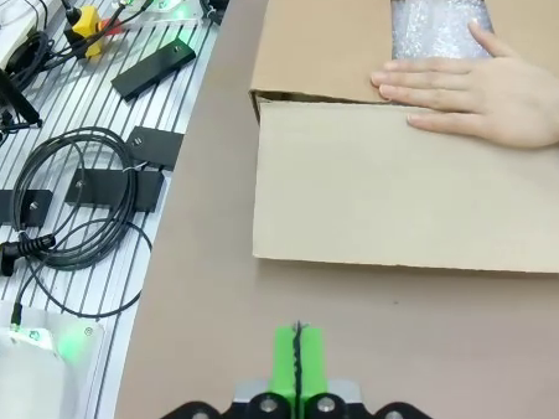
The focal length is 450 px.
What depth would a depth sensor at the camera report for the spot at x=502, y=253?
A. 306mm B. 493mm
-> A
What is the depth value of the spot at x=267, y=181?
A. 164mm B. 337mm
-> B
Taking 200mm as the threshold, is the spot at x=433, y=207 beyond it from the camera?
A. Yes B. No
-> A
For this image, determine the depth of the spot at x=543, y=288.
A. 181mm B. 361mm C. 128mm D. 256mm
-> B
